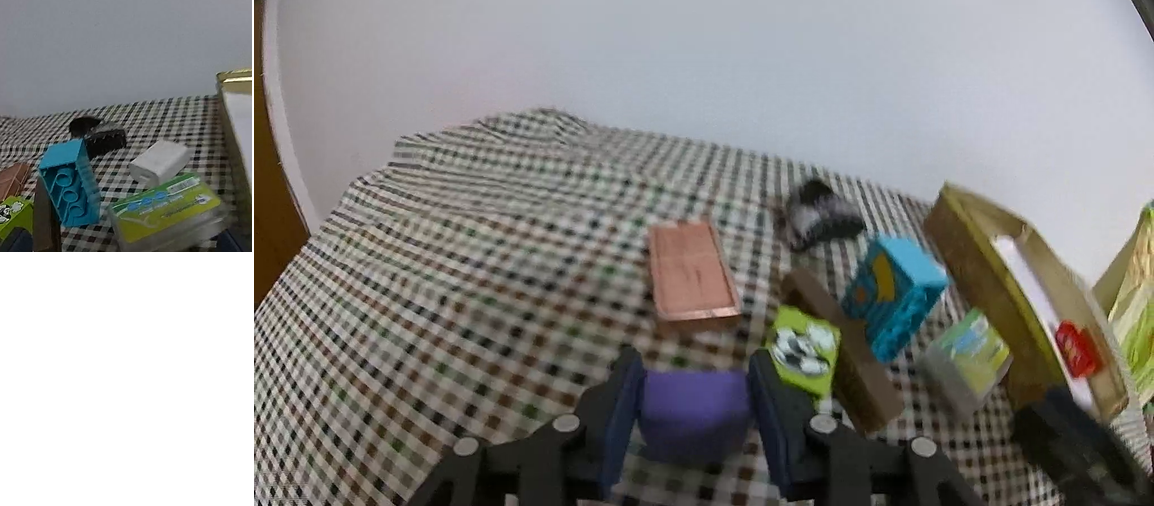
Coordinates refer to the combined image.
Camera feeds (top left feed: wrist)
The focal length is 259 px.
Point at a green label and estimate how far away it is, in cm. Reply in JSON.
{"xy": [166, 218], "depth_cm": 16.2}
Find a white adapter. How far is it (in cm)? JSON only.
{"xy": [160, 161], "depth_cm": 22.8}
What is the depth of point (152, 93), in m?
0.383
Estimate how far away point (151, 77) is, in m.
0.369
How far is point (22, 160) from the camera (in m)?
0.340
